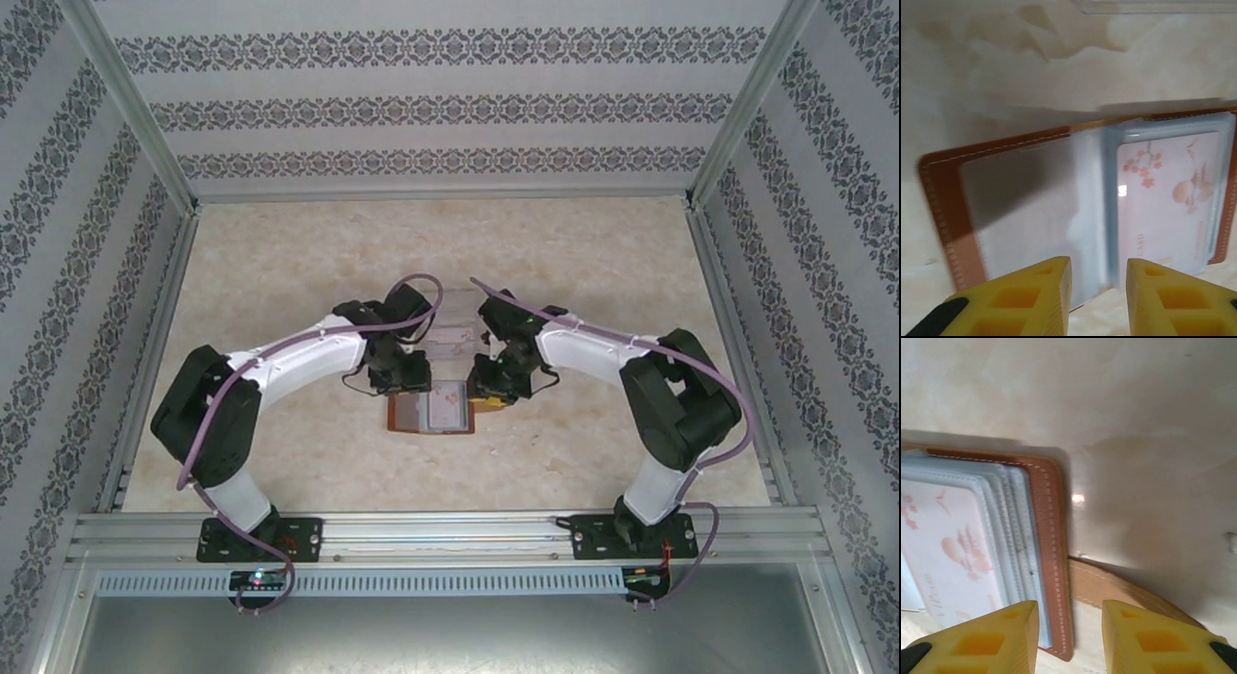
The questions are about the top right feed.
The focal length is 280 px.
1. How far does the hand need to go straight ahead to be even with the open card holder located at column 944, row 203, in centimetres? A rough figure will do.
3 cm forward.
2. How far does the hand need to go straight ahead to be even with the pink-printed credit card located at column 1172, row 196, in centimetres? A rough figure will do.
5 cm forward.
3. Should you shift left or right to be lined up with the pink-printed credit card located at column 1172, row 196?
The pink-printed credit card located at column 1172, row 196? right.
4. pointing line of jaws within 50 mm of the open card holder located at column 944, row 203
no
